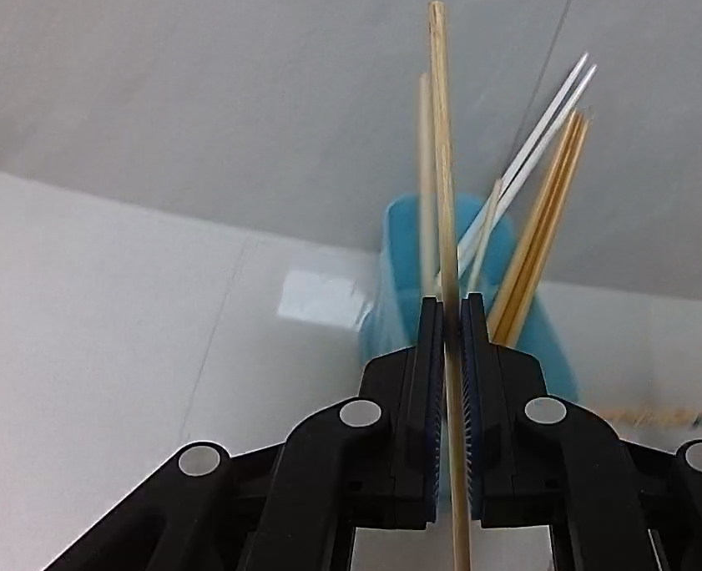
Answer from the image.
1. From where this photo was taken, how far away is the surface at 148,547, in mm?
Depth: 65 mm.
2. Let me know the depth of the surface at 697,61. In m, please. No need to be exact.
Maybe 0.27 m.
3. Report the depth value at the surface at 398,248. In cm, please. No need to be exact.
31 cm or so.
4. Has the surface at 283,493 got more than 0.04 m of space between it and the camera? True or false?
True.
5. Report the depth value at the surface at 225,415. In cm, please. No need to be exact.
Around 35 cm.
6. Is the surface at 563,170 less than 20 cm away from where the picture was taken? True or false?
False.
